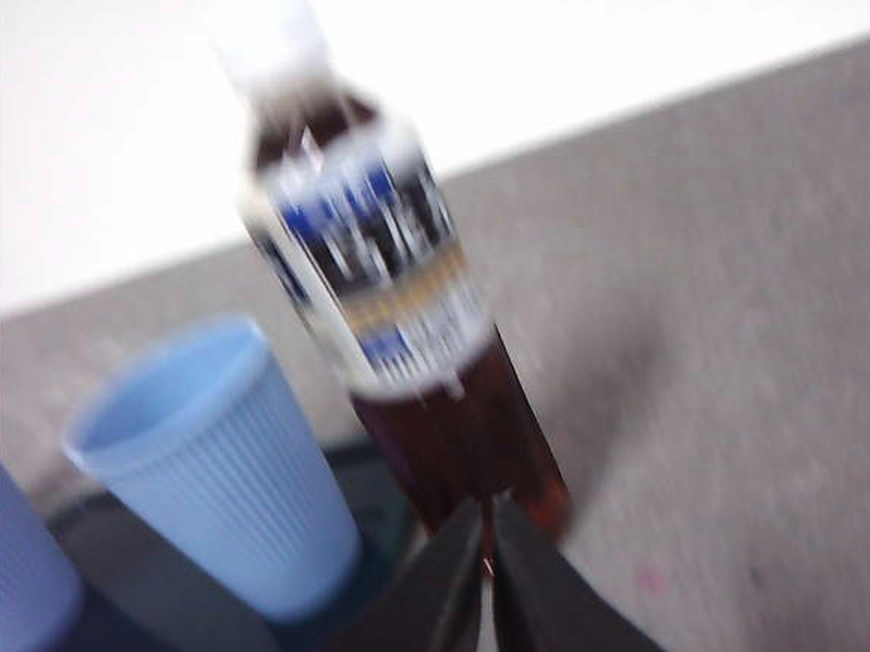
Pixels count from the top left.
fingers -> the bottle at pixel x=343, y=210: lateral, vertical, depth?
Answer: Should be 4.1 cm to the left, 4.1 cm up and 9.3 cm forward.
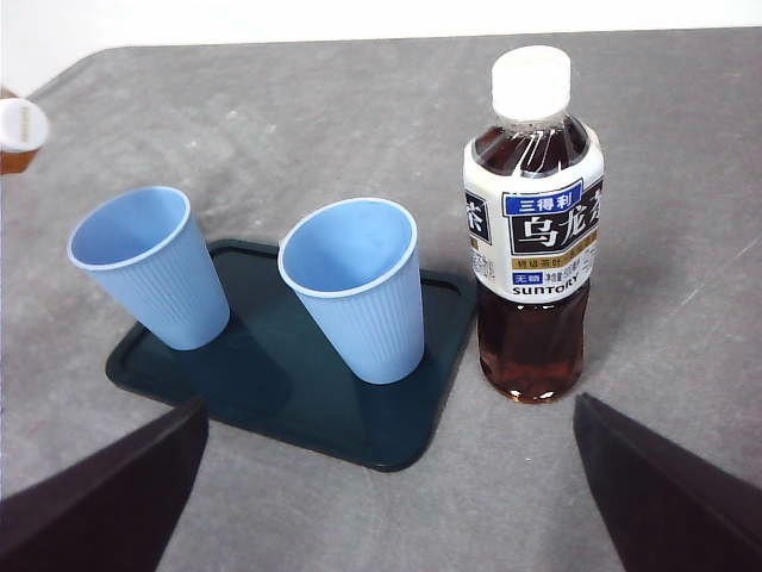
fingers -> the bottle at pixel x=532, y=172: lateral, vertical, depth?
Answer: Should be 5.7 cm to the right, 3.6 cm up and 11.5 cm forward.
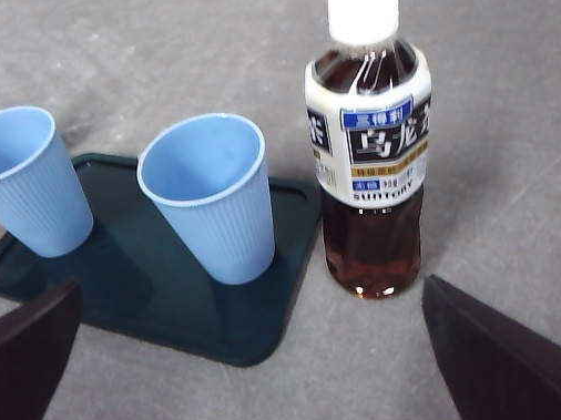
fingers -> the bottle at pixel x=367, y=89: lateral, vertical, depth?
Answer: Should be 5.1 cm to the right, 2.7 cm up and 11.8 cm forward.
